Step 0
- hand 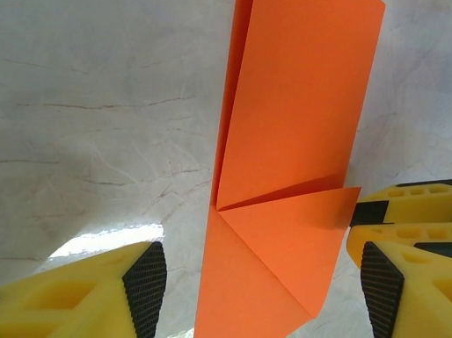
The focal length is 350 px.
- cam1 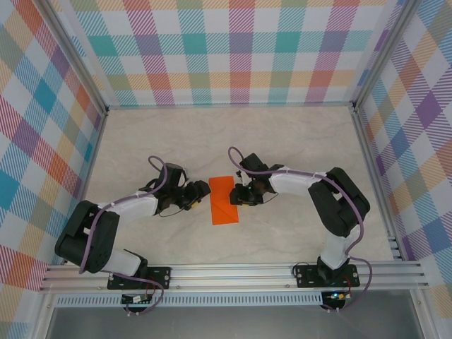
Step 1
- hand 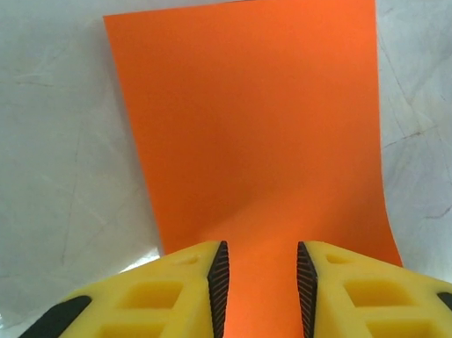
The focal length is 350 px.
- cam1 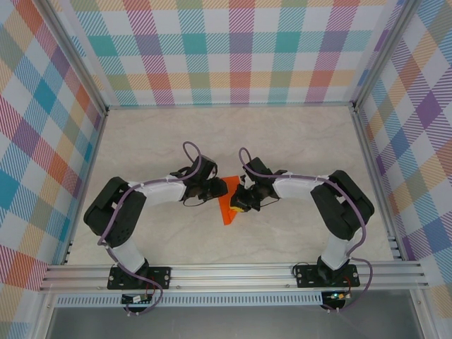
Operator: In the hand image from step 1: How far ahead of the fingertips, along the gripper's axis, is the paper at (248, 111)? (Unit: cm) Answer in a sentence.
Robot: Looking down the gripper's axis, the fingertips are behind the paper at (248, 111) by 2.8 cm.
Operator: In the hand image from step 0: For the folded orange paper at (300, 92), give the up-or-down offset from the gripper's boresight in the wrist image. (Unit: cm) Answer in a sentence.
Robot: In the gripper's frame, the folded orange paper at (300, 92) sits relative to its pointing line, up or down, at 1.9 cm up.
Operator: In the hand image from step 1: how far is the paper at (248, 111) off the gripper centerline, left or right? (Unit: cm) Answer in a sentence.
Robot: Taken left-right from the claw, the paper at (248, 111) is located 0.4 cm to the left.
